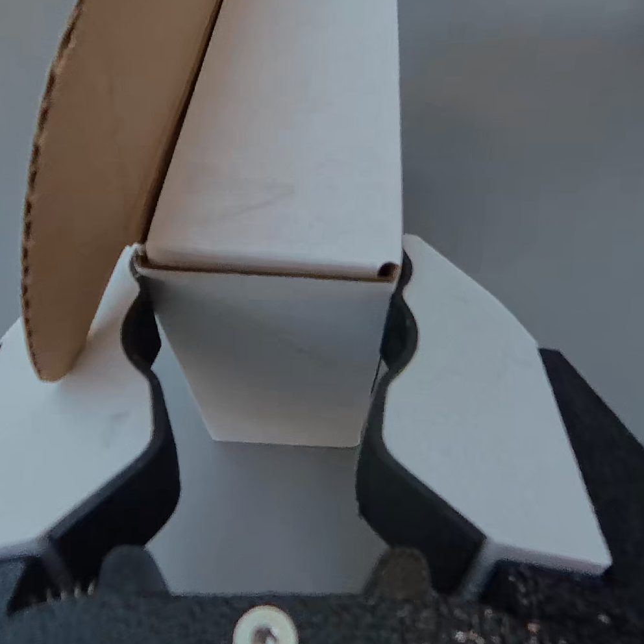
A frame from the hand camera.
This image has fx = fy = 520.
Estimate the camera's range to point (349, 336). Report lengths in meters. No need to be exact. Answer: 0.12 m.
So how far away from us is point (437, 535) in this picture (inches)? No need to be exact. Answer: 3 in.
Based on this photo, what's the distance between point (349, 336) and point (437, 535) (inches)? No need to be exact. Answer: 2 in.
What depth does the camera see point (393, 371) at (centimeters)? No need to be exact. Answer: 11 cm.
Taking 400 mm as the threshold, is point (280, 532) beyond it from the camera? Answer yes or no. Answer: No.
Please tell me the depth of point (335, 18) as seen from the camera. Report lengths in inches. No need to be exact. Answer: 5 in.
